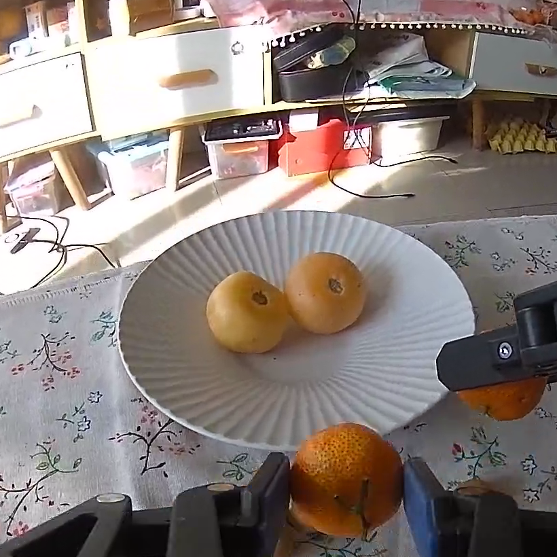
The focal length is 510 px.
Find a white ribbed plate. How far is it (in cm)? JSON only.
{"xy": [252, 396], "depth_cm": 26.7}
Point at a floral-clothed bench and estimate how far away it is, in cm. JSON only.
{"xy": [20, 401], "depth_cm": 26.4}
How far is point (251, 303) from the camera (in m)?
0.28
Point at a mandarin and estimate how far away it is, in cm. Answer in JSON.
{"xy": [346, 477], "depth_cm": 13.4}
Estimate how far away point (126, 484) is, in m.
0.23
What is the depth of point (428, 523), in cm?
10.2
